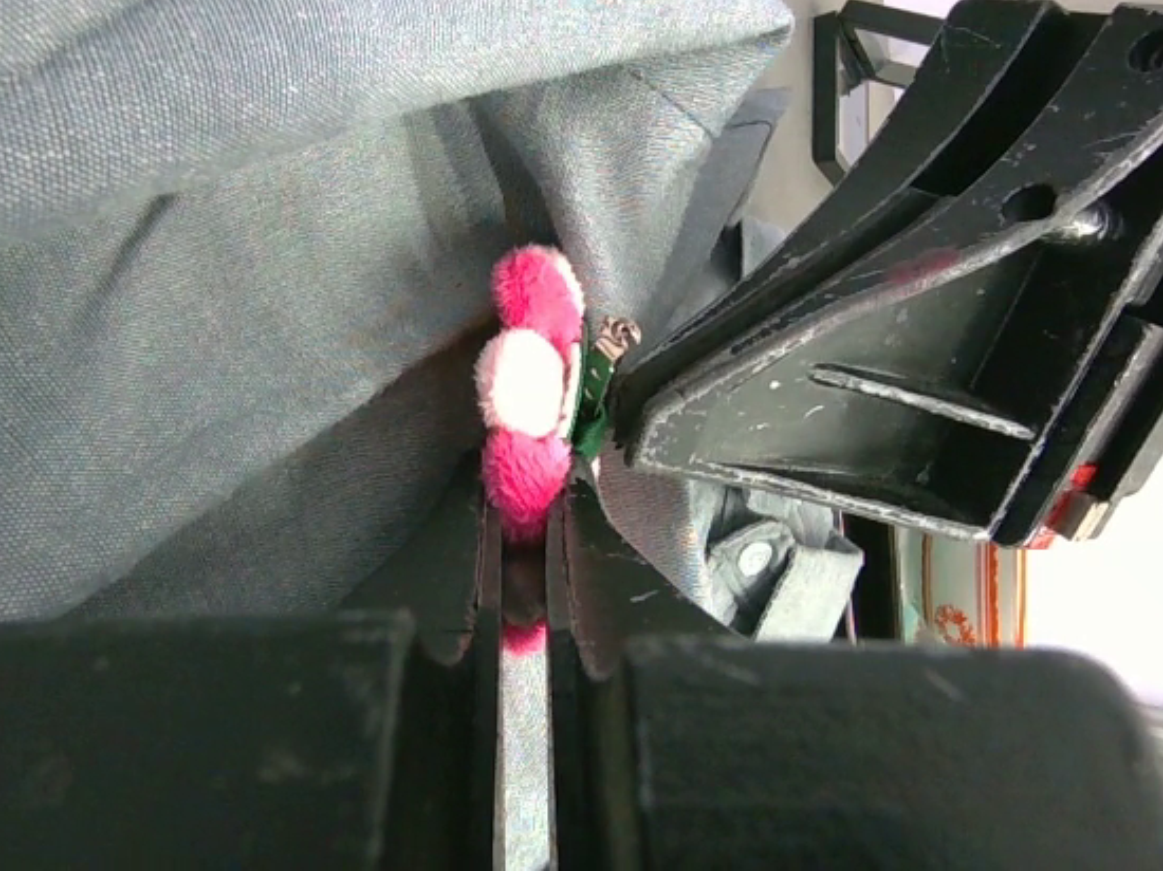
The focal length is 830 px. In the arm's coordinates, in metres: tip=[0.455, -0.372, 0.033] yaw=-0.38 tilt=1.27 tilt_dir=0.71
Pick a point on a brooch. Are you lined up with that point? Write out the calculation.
Brooch: pixel (529, 396)
Spot straight below the gripper: (527, 471)
Gap right in the picture: about -0.028 m
Gap up in the picture: about 0.010 m
Picture right, in the arm's axes = (cos(yaw), sin(yaw)) = (cos(-0.38), sin(-0.38)) = (0.929, -0.371)
Picture up, in the arm's axes = (-sin(yaw), cos(yaw)) = (0.371, 0.929)
Move = gap right * picture right + gap up * picture up = -0.028 * (0.929, -0.371) + 0.010 * (0.371, 0.929) = (-0.022, 0.020) m
Goal = tip + move = (0.455, -0.372) + (-0.022, 0.020) = (0.433, -0.352) m
Length of the move = sqrt((-0.022)^2 + 0.020^2) = 0.030 m
Lined up (within 0.02 m)? 0.030 >= 0.02, so no
